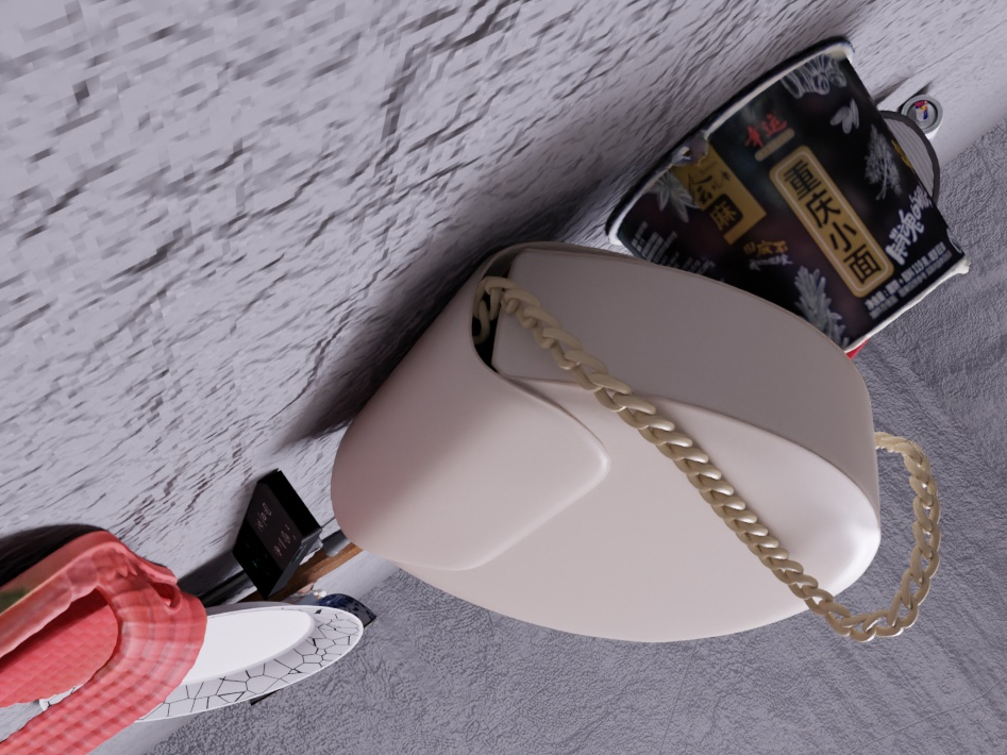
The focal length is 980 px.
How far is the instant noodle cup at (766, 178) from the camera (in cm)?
44.8
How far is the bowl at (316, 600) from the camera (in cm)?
75.6
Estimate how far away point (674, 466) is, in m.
0.363
